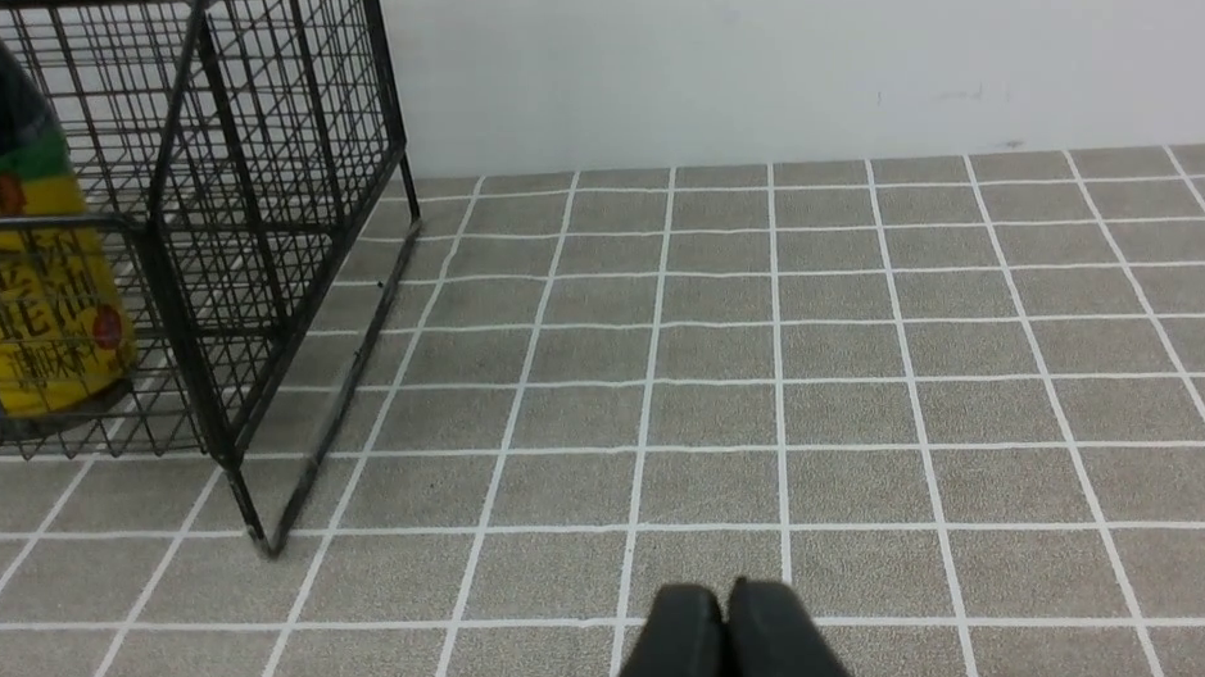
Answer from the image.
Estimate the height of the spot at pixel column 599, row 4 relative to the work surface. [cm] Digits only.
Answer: 8.7
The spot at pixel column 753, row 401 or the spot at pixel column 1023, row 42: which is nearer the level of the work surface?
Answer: spot at pixel column 753, row 401
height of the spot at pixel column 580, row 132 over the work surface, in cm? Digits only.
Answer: 2.2
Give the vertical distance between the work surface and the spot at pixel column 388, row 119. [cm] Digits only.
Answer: 5.4
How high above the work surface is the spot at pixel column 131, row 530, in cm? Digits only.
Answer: 0.0
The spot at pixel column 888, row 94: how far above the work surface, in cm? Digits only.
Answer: 3.6
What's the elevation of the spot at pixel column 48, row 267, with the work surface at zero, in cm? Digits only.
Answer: 8.0
